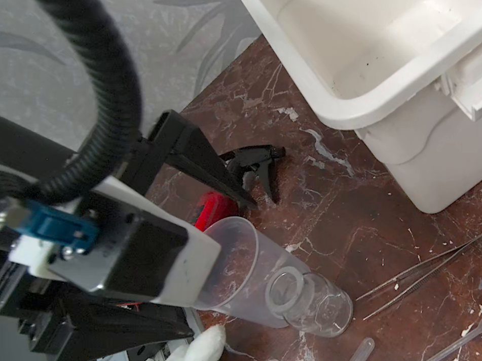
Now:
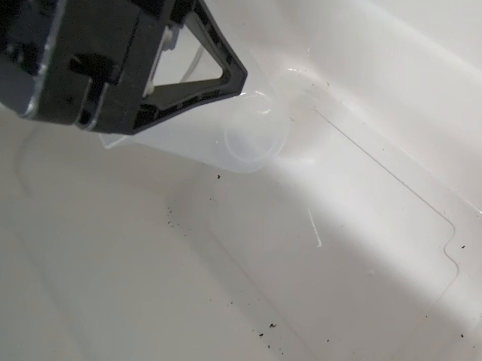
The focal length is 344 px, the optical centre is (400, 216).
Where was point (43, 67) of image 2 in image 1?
moved
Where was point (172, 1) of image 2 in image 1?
moved
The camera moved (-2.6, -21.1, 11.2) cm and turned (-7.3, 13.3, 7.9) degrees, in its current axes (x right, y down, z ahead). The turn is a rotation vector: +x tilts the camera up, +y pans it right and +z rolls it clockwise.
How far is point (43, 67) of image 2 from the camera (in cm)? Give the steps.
In image 1: it moved, so can't triangulate
Depth by eye ≈ 10.7 cm
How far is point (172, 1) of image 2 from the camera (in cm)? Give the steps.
In image 1: it moved, so can't triangulate
Depth by eye ≈ 12.7 cm
